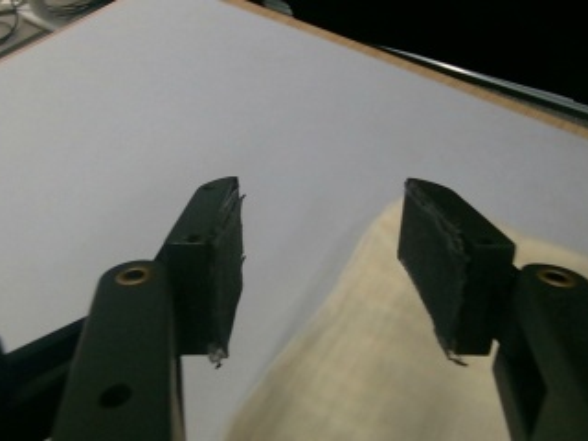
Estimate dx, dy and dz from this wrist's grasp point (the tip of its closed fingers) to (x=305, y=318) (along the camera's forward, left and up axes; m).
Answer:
(0.054, 0.000, -0.044)

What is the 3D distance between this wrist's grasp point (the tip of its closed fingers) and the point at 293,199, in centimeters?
9.0

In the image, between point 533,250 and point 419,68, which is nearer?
point 533,250

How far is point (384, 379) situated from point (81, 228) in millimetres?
149

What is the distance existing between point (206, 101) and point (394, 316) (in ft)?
0.538

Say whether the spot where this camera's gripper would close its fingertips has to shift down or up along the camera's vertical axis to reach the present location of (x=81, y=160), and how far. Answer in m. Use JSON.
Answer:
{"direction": "up", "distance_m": 0.027}

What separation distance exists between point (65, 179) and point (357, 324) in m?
0.162

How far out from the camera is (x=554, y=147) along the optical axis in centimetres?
21.9

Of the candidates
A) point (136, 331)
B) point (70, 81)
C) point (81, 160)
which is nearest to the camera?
point (136, 331)

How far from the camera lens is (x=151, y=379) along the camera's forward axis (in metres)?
0.052

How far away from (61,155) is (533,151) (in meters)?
0.256

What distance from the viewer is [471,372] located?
150 millimetres

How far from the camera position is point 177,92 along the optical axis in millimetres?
244

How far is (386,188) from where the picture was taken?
7.92 inches

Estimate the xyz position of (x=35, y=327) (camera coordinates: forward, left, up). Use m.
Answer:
(0.158, 0.103, -0.043)

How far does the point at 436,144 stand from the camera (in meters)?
0.219

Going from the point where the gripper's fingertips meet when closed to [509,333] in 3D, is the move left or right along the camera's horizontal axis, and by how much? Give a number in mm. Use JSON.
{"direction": "right", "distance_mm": 35}

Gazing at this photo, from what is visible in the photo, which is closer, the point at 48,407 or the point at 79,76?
the point at 48,407

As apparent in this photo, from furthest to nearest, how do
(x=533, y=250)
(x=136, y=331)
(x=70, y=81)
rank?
(x=70, y=81) > (x=533, y=250) > (x=136, y=331)

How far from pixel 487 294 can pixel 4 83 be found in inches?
11.68

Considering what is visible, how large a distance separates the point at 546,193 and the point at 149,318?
205mm

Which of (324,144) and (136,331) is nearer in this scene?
(136,331)

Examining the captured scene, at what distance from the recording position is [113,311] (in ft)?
0.215

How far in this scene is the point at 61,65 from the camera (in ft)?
0.853

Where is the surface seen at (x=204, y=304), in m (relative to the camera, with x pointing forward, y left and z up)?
(0.079, 0.018, -0.017)

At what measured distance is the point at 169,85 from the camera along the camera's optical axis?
249mm

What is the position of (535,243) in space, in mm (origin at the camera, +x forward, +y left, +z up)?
(182, -111, -11)
